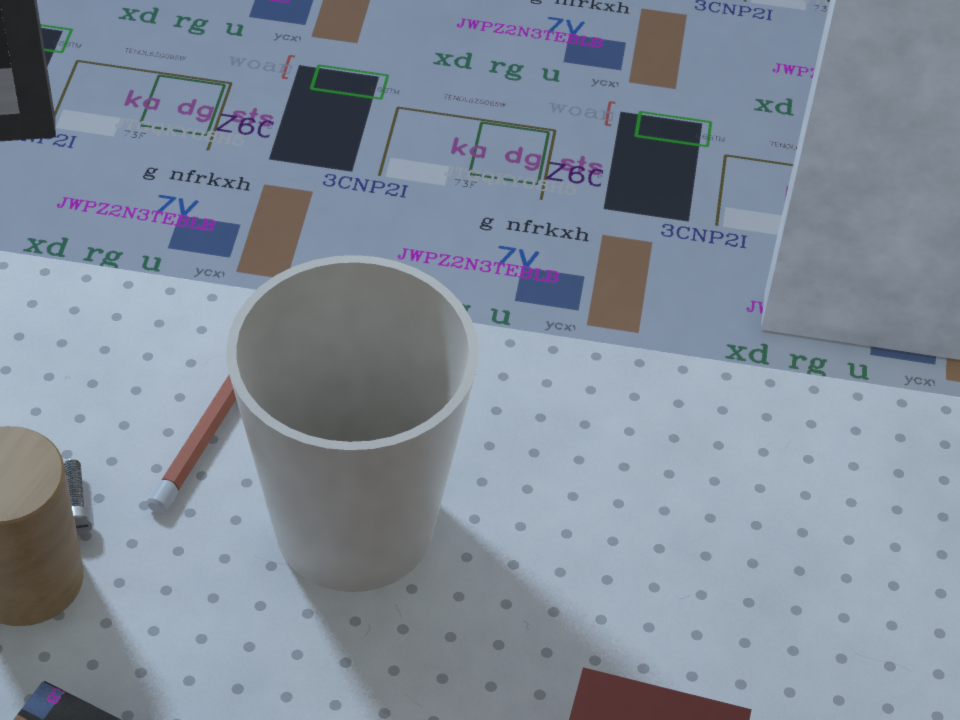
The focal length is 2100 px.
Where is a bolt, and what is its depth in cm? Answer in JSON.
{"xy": [76, 491], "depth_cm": 69.5}
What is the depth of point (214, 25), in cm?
222.5
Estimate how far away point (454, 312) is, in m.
0.642
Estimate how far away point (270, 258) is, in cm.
202.0
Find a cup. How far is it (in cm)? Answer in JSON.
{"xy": [352, 385], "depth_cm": 68.8}
